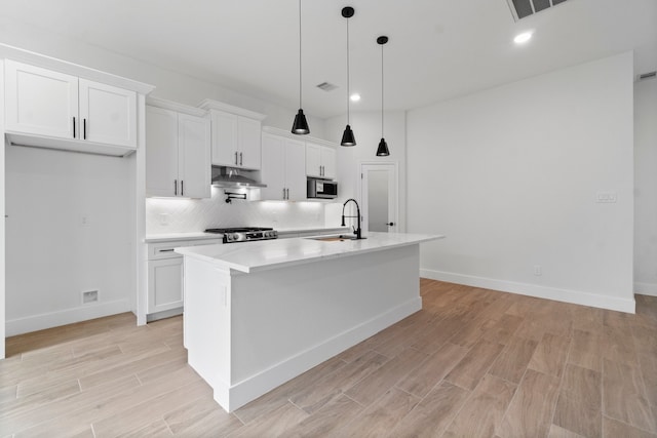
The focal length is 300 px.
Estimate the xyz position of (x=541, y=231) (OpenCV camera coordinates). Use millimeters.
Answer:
(2939, 170, 4168)

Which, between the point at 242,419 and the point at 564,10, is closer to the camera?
the point at 242,419

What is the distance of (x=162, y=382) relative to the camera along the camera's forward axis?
83.9 inches

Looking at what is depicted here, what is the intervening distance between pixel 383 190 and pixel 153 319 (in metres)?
4.08

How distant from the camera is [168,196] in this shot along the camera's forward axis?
141 inches

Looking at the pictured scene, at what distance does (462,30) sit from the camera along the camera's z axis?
3104mm

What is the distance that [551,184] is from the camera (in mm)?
4078

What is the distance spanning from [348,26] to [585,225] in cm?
376

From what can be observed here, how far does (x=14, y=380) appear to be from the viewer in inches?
84.2

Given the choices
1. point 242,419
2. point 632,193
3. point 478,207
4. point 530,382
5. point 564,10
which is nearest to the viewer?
point 242,419

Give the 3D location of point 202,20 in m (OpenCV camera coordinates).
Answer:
(-1.21, -1.92, 2.91)

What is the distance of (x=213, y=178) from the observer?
4012 millimetres

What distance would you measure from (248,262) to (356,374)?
123 centimetres

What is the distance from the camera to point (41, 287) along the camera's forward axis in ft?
10.0

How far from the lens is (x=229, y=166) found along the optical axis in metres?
4.21

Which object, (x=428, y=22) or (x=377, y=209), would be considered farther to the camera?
(x=377, y=209)

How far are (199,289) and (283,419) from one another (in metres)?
1.00

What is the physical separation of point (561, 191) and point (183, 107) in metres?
4.95

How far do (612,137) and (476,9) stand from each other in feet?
7.95

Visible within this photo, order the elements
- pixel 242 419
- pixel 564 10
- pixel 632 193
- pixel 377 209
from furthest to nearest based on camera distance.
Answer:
pixel 377 209 > pixel 632 193 > pixel 564 10 > pixel 242 419

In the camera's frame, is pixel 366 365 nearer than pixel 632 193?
Yes

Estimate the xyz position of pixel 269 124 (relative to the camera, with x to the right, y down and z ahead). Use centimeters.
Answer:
(-100, -159, 509)

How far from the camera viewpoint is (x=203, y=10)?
2.78 m
